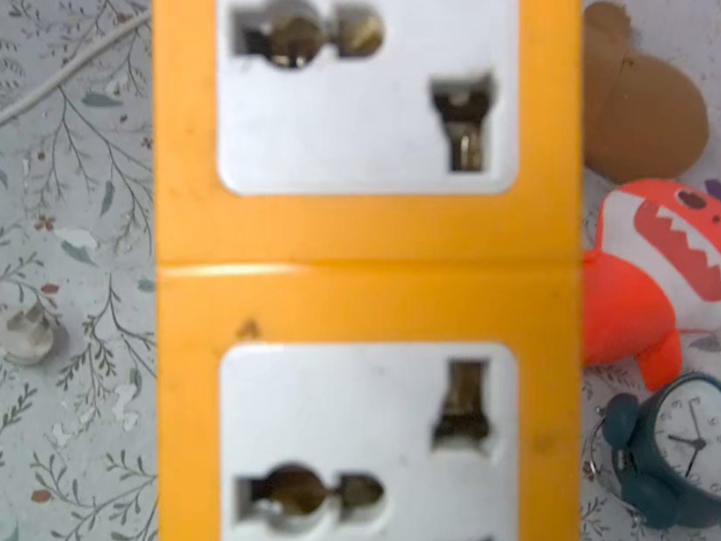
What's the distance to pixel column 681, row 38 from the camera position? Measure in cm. 59 cm
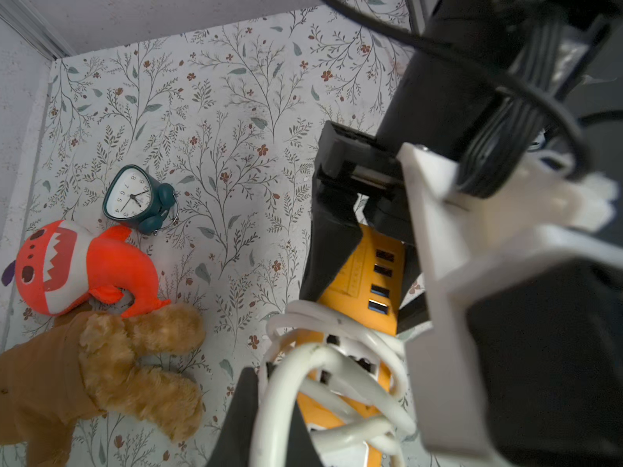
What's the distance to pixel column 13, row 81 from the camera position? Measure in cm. 42 cm
